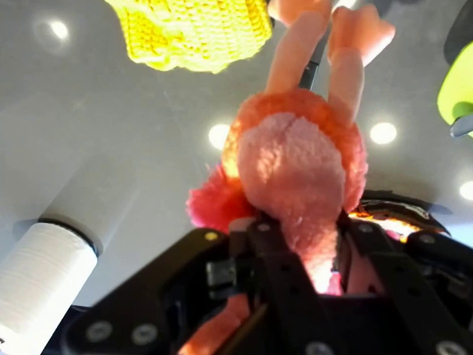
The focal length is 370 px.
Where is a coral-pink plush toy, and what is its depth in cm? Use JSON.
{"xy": [289, 173], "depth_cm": 14.5}
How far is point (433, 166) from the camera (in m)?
0.441
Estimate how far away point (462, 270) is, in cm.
10.7
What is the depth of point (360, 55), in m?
0.187
